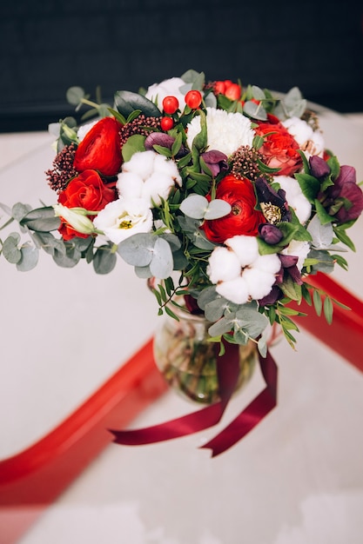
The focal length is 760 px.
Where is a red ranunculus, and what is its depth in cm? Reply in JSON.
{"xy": [238, 213], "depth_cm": 63.9}
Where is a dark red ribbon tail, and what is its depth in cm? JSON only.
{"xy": [194, 417], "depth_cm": 84.0}
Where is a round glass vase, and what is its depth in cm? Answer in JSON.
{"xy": [195, 356], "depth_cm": 83.6}
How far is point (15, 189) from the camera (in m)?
1.03
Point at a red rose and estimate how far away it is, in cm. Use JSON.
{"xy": [84, 198], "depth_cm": 64.0}
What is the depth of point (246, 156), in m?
0.65
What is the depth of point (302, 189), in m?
0.66
